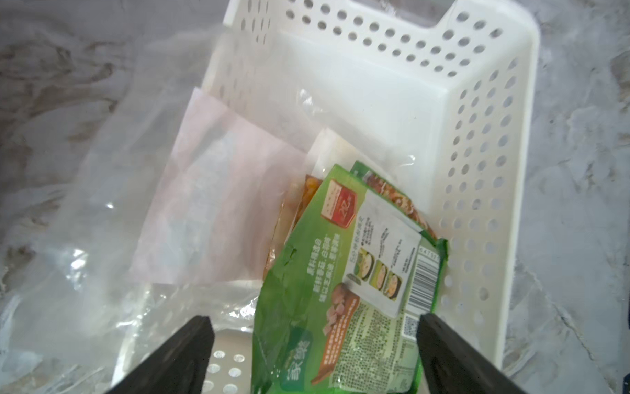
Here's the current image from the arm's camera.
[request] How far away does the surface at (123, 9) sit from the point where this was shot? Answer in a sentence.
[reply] The surface at (123, 9) sits about 0.205 m away.
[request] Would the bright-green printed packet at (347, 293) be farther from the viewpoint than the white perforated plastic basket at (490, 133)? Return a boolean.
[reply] false
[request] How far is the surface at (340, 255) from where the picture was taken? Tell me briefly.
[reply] 0.141 m from the camera.
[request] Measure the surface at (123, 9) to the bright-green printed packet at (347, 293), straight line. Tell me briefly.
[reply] ~0.292 m
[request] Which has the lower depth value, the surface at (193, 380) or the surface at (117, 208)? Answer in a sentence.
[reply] The surface at (193, 380) is nearer.
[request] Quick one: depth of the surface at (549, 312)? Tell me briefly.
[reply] Estimated at 0.245 m.
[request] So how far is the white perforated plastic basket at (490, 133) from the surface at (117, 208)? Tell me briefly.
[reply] Roughly 0.309 m in a straight line.
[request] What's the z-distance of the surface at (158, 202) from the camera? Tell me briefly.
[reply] Maybe 0.116 m.
